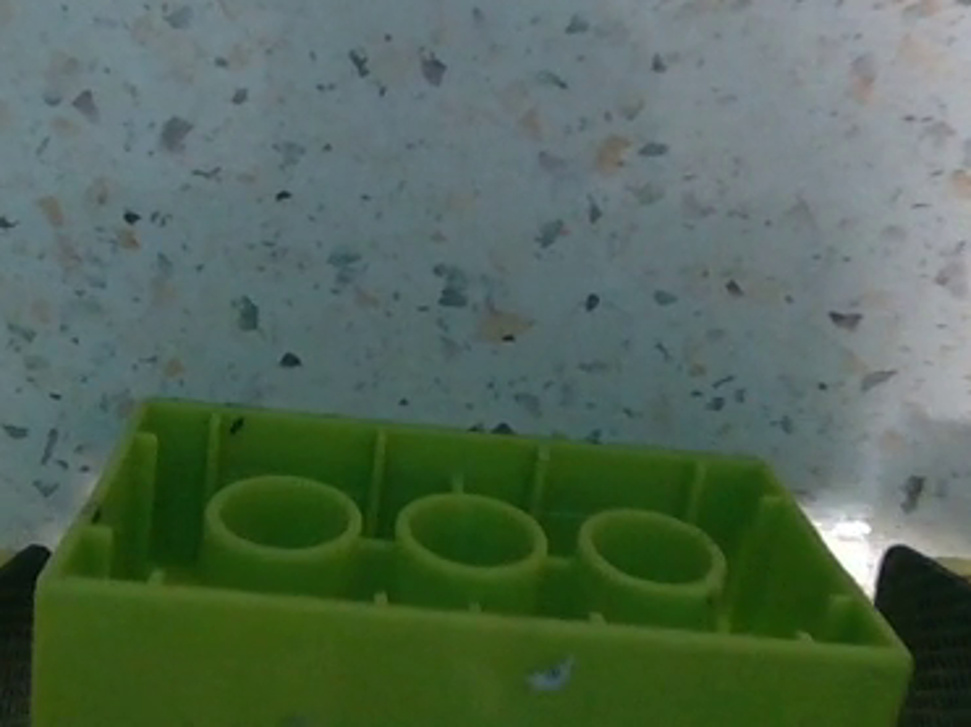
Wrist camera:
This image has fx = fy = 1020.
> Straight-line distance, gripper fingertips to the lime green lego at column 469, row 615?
19 mm.
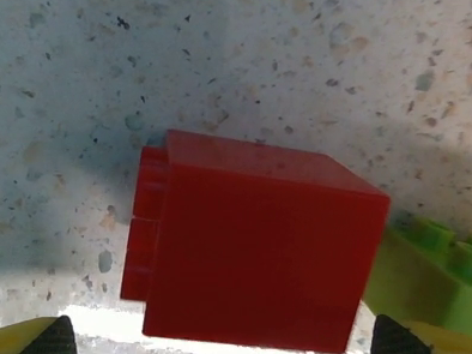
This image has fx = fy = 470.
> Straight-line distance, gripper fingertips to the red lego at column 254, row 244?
27 mm.
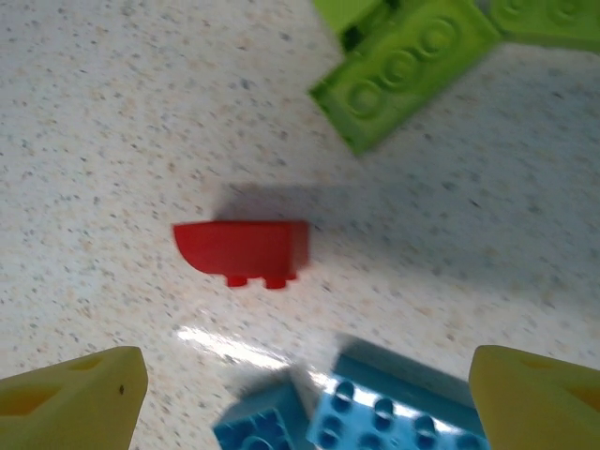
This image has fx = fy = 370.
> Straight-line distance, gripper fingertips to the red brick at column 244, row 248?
54 mm.
